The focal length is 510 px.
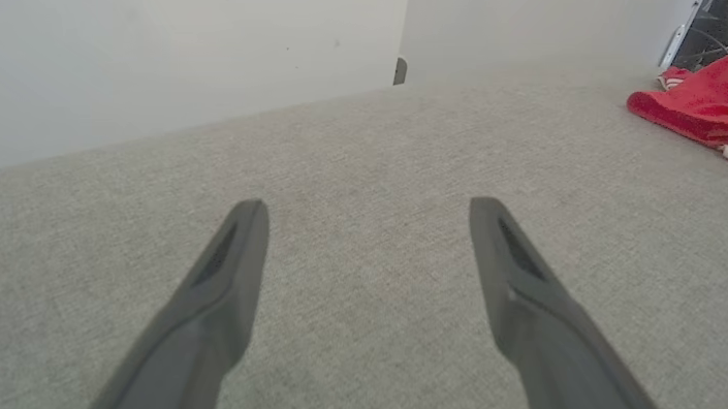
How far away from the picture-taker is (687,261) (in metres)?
0.236

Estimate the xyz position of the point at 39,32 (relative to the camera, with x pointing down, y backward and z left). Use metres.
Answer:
(-0.141, -0.405, 0.269)

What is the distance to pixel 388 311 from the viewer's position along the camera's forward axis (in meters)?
0.191

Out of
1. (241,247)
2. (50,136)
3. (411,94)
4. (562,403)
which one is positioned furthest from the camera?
(50,136)

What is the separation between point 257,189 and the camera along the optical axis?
241 mm

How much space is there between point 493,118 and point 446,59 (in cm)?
47.6

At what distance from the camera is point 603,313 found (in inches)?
7.97

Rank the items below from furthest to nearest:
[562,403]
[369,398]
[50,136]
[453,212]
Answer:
[50,136] → [453,212] → [369,398] → [562,403]

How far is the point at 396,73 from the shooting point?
697mm

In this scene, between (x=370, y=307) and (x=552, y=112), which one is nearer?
(x=370, y=307)

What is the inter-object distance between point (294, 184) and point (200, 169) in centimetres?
4.7

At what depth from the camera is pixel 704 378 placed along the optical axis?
0.187 meters

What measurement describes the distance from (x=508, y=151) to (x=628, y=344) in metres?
0.129

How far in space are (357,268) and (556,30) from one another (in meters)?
0.863

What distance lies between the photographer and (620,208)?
26.2 centimetres

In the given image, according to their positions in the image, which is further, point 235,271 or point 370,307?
point 370,307

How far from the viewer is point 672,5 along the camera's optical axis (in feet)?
3.798

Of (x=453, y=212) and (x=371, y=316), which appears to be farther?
(x=453, y=212)

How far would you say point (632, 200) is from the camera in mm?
268

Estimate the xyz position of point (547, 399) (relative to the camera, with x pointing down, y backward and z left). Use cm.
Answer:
(2.6, -7.1, -2.4)

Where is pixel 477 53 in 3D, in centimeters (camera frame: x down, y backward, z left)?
(-24.5, -80.5, -18.5)

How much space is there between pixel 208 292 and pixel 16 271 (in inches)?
5.83

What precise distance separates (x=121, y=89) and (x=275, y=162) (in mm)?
300
